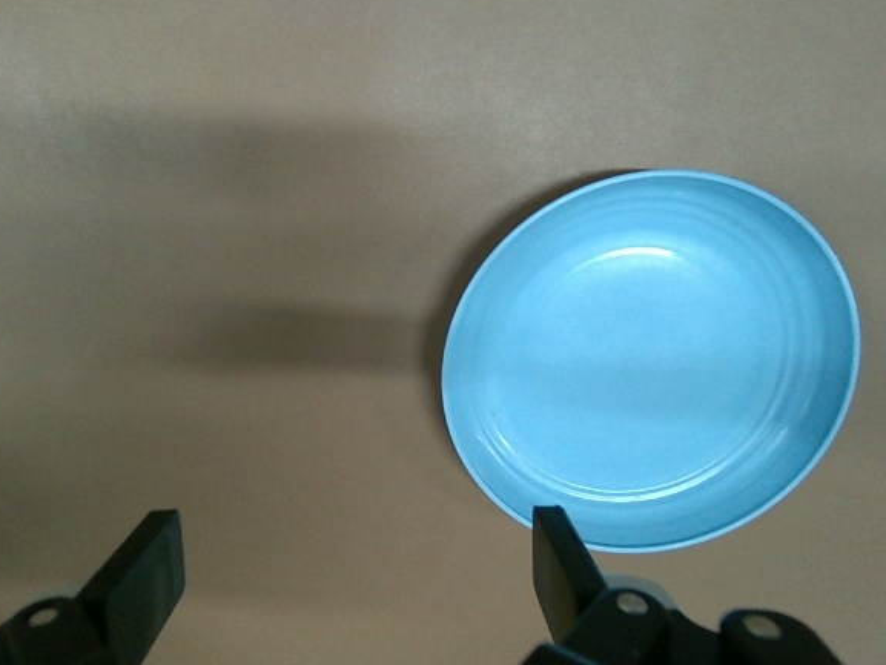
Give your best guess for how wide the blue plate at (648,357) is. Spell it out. One hundred ninety-seven millimetres.
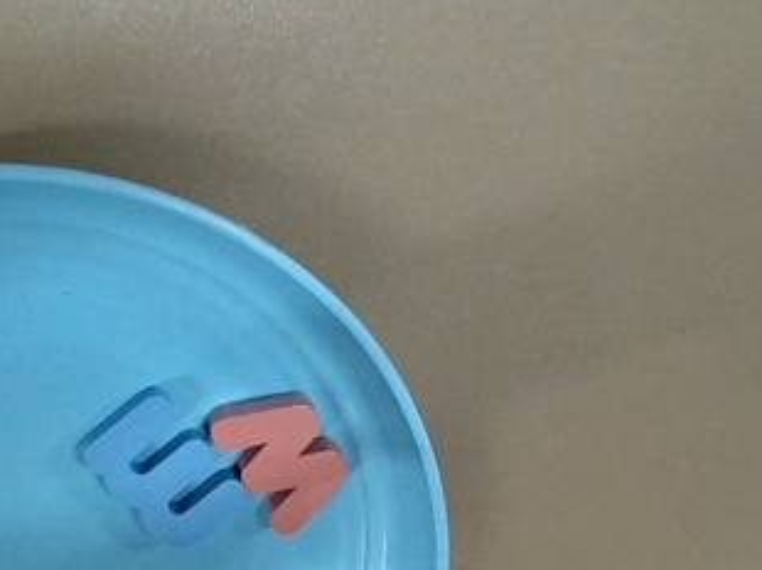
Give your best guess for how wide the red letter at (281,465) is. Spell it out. Twenty-three millimetres.
